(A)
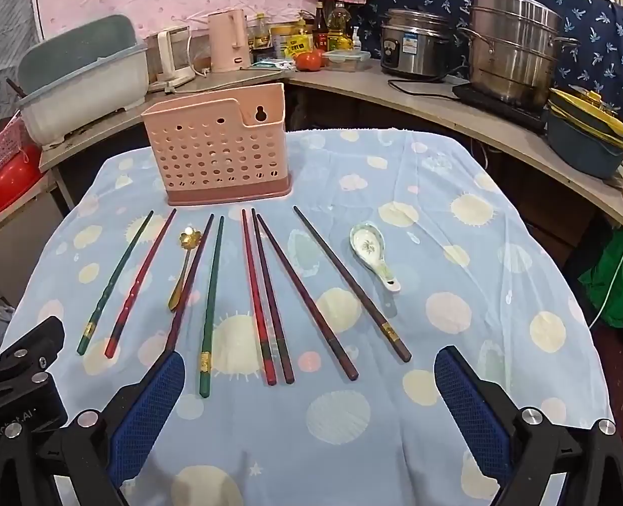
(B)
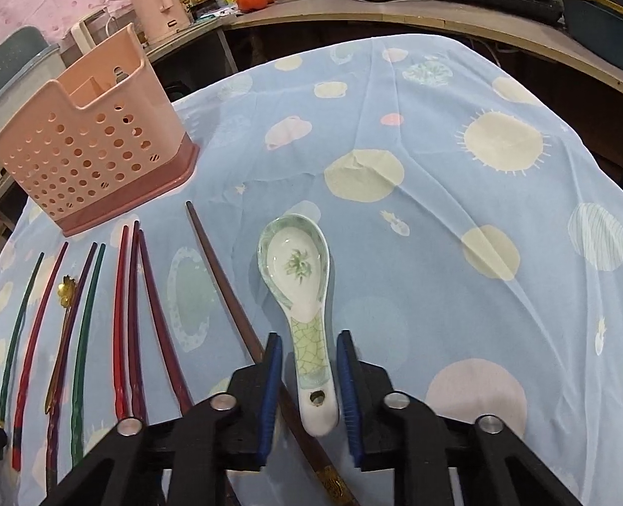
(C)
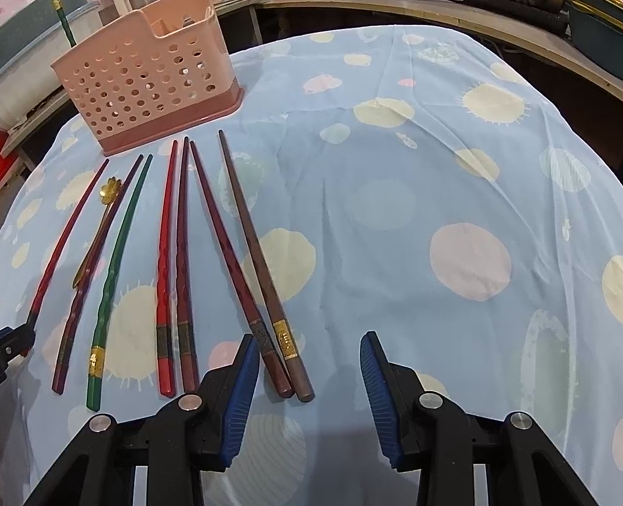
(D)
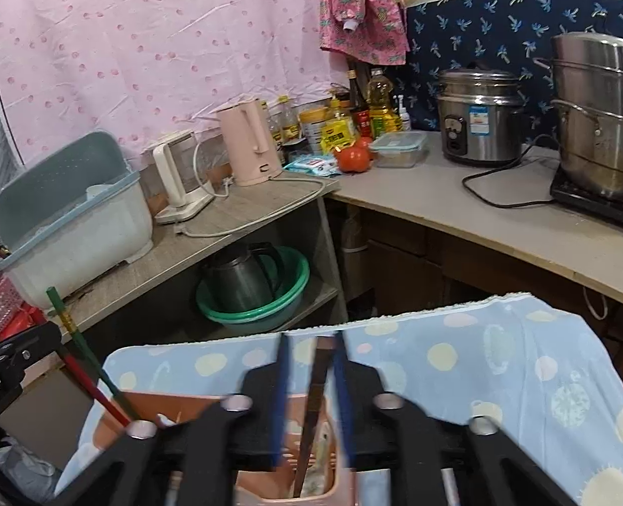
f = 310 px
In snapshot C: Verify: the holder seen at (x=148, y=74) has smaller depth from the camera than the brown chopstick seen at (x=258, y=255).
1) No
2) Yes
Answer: 1
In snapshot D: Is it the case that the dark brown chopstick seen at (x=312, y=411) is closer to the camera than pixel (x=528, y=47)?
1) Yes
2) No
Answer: 1
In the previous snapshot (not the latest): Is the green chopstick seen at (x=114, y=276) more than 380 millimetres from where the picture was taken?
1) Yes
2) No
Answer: 2
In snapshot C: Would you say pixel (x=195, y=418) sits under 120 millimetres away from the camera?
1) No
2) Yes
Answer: 2
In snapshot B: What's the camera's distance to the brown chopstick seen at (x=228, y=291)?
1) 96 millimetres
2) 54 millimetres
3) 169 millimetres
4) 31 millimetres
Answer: 3
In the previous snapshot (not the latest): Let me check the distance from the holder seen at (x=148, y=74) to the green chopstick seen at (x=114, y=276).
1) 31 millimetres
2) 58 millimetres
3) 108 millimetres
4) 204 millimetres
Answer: 4
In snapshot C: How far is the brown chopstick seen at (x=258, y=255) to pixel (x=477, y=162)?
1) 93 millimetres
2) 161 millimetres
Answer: 2
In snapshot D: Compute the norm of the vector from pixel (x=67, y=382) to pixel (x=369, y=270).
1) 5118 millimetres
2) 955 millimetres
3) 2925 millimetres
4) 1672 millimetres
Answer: 2
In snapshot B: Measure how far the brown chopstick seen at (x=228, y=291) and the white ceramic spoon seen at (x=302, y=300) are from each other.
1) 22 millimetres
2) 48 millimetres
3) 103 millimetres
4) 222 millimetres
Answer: 2
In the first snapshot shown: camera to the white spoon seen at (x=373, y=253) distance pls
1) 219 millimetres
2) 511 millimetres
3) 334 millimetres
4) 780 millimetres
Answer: 3
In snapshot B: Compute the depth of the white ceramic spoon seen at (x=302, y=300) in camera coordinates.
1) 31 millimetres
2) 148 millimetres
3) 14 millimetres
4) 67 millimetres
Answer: 2
